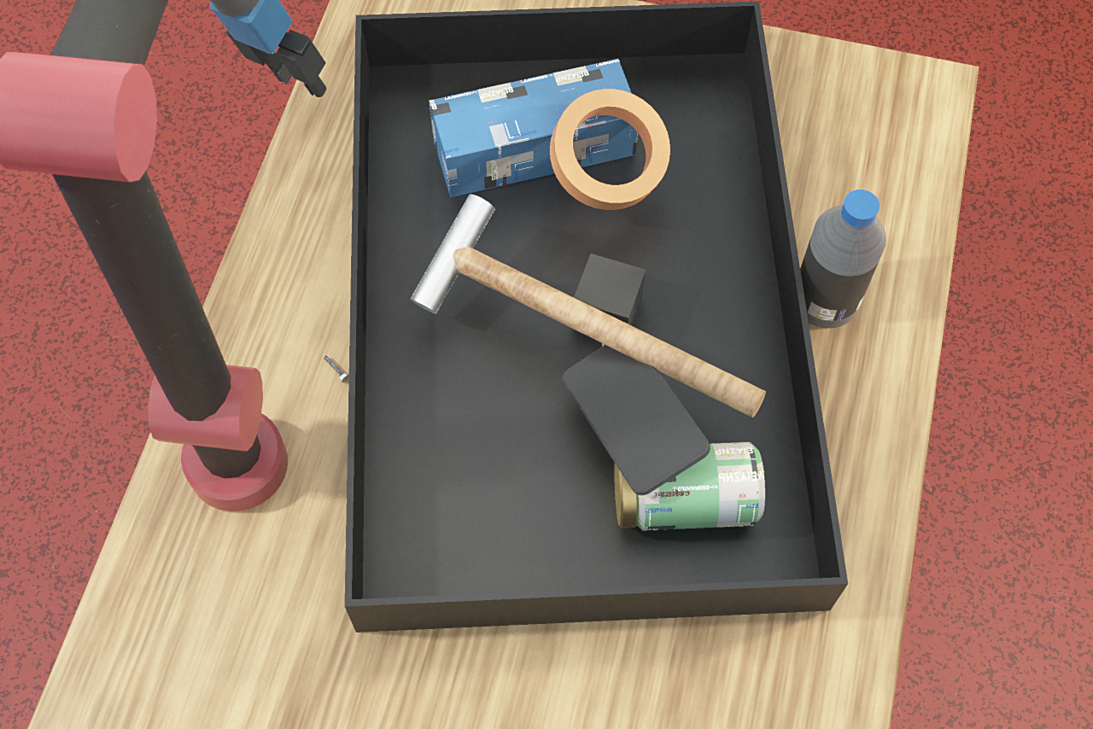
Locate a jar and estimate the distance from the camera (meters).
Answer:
[700, 493], 1.124 meters

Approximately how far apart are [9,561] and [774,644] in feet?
4.50

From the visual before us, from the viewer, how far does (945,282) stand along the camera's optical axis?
1295 mm

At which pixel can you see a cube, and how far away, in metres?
(611,288), 1.227 metres

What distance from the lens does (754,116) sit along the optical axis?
1.37 metres

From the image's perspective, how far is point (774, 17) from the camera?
2551 millimetres

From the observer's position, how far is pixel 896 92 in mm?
1396

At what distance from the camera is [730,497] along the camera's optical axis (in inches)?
44.31

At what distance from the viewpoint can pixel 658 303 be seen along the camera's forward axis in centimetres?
128.0

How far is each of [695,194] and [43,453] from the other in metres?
1.28

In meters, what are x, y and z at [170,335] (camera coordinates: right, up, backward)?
(-0.262, 0.020, -0.948)

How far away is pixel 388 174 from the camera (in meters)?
1.34

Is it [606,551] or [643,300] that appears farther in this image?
[643,300]

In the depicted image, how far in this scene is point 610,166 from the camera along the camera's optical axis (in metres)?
1.35

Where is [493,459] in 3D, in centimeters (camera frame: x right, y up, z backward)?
(-4.7, -8.4, -120.8)

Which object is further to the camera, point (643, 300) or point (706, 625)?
point (643, 300)

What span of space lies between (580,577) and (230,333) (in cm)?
40.1

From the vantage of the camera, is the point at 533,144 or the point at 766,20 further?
the point at 766,20

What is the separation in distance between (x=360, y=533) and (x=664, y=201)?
0.44 m
